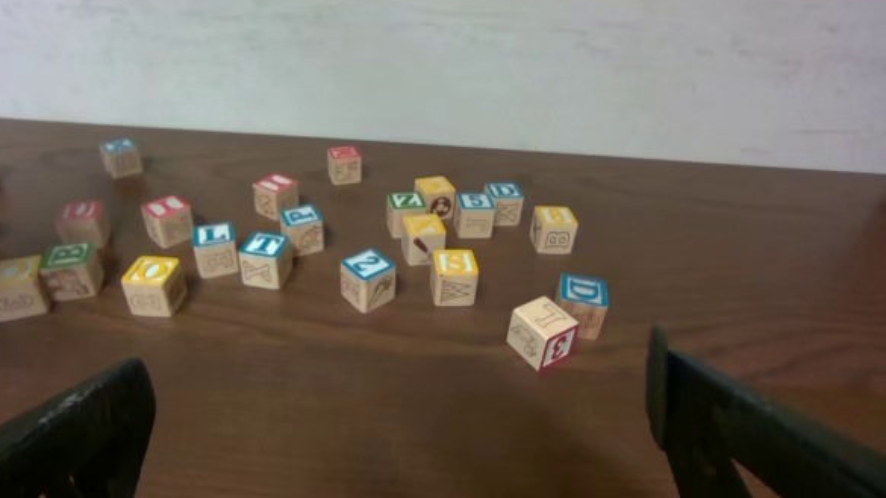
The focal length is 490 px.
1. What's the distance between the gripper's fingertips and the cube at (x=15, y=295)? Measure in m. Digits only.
0.340
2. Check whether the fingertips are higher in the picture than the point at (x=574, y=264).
no
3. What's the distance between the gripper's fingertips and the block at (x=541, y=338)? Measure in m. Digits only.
0.219
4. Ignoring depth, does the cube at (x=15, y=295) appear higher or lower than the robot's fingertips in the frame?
higher
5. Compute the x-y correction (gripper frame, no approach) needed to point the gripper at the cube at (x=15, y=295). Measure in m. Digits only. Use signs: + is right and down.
[-0.254, 0.106]
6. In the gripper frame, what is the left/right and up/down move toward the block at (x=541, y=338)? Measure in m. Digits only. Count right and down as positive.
[0.085, 0.113]
